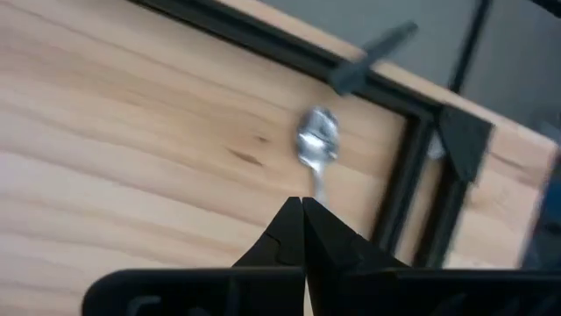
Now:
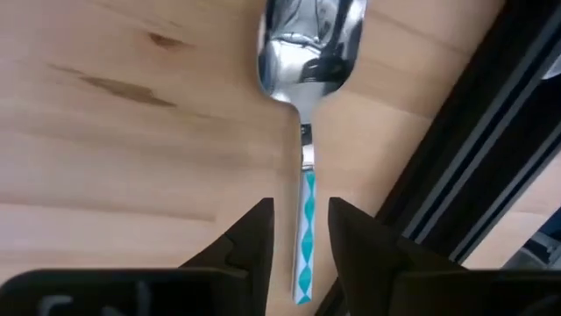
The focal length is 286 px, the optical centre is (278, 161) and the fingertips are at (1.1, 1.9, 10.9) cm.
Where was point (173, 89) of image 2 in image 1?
[263, 157]
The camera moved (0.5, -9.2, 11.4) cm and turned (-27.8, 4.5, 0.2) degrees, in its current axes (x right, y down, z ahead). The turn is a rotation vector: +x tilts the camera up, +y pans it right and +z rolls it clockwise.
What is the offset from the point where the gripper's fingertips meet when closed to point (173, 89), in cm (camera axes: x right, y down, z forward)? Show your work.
Match in image 1: (263, 157)
Lens distortion: small
Corrected for the turn = (263, 157) rotated by (27.8, -4.5, -0.2) degrees = (236, 4)
Disparity in y = 4 - 89 = -85 px
Pixels from centre = 4 - 161 = -157 px
Depth = (focal length * move down - pixels from centre * move ahead) / disparity = (286 * (-9.2) - (-157) * 11.4) / (-85) = (-2631.2 - (-1789.8)) / (-85) = -841.4 / (-85) = 9.9 cm
Right of the camera = (x - centre x) * depth / focal length = (173 - 278) * 9.9 / 286 = -3.6 cm
Down from the camera = (y - centre y) * depth / focal length = (89 - 161) * 9.9 / 286 = -2.5 cm
Offset = (right, down, depth) - fingertips = (-3.6, -2.5, 9.9) - (1.1, 1.9, 10.9) = (-4.7, -4.4, -1.0) cm
Would the fingertips close on that exact spot? no
